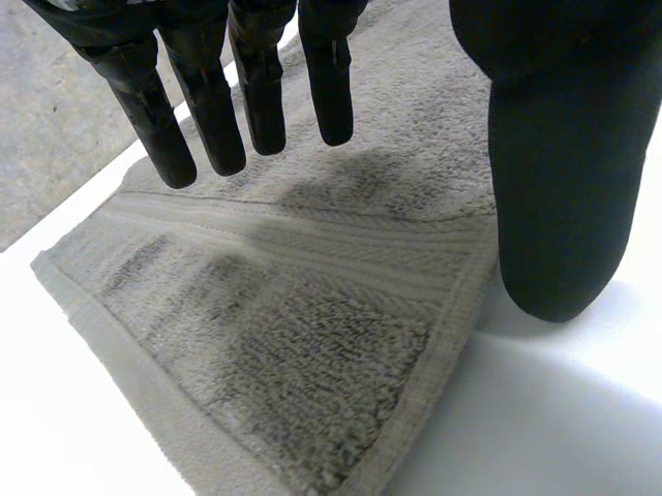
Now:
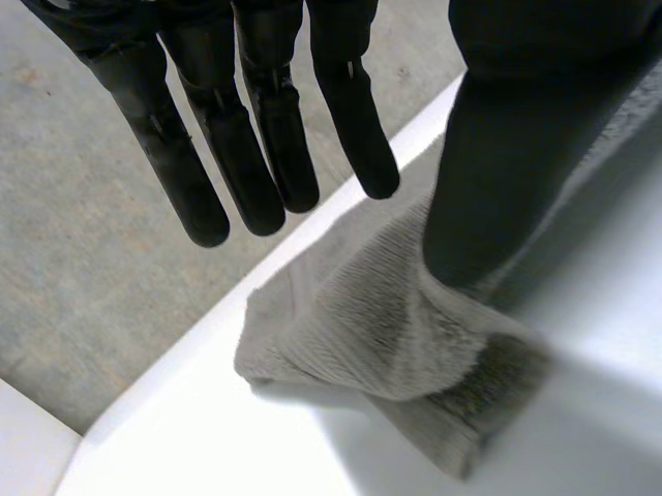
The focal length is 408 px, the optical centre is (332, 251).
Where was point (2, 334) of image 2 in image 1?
out of view
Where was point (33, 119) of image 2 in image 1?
out of view
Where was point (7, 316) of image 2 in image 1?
out of view
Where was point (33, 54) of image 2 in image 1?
out of view
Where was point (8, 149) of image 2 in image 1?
out of view
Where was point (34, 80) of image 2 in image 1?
out of view
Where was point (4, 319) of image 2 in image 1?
out of view
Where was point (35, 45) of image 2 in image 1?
out of view
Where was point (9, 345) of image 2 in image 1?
out of view
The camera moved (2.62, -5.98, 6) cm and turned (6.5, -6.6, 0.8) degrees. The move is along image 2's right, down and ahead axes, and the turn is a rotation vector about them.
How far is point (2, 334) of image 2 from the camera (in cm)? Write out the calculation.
Match in image 1: out of view, so can't triangulate
Depth by eye ~ 56.4 cm
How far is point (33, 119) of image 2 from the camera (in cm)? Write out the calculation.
Match in image 1: out of view, so can't triangulate
Depth by eye ~ 54.9 cm
